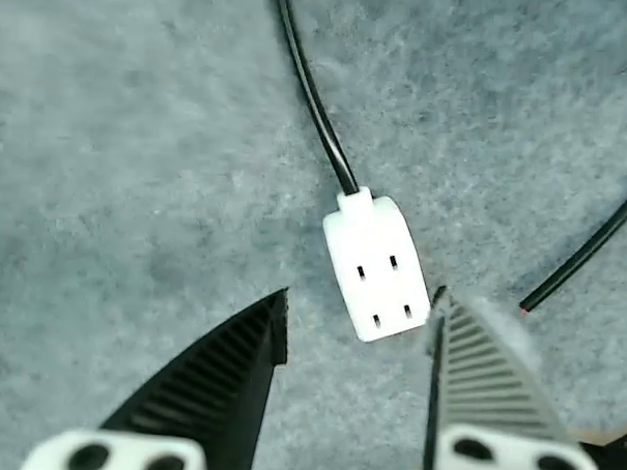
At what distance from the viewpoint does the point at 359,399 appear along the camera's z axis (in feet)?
0.71

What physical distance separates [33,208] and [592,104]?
0.20m

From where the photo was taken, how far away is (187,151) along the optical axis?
16.3 centimetres

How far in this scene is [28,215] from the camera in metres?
0.17

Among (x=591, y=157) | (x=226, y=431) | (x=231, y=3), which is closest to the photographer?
(x=226, y=431)

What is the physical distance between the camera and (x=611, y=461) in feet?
0.75

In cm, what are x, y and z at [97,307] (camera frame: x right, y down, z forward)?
(-8.9, 3.0, 19.3)

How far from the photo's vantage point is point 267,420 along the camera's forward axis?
0.731 ft

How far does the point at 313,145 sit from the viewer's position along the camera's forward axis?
16.3 cm

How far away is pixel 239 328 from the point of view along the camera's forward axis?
0.11 meters

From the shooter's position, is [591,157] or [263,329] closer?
[263,329]

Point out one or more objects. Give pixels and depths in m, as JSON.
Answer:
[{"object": "white socket block", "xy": [374, 265], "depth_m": 0.165}]

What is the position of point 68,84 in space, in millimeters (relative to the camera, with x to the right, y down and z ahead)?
(-80, -49, 153)

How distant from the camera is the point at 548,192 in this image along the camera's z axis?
0.558ft

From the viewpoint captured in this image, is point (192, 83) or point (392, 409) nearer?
point (192, 83)

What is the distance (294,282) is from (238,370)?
0.09 meters

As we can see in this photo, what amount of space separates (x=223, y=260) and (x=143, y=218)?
3.3 cm
